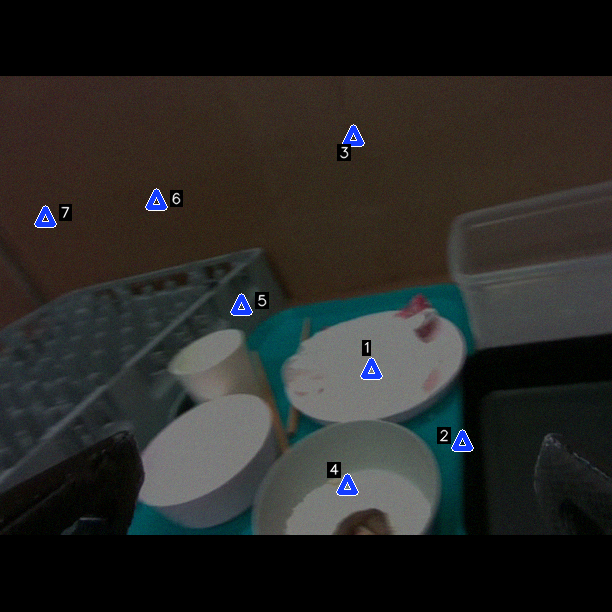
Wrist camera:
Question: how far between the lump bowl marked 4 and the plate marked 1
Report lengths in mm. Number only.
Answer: 154

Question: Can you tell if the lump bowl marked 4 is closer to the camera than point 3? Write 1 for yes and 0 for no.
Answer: 1

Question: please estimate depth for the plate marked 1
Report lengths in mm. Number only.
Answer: 443

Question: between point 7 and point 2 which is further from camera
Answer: point 7

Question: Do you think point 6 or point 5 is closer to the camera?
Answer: point 5

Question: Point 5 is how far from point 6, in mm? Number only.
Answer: 271

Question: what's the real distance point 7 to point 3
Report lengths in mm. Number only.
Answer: 643

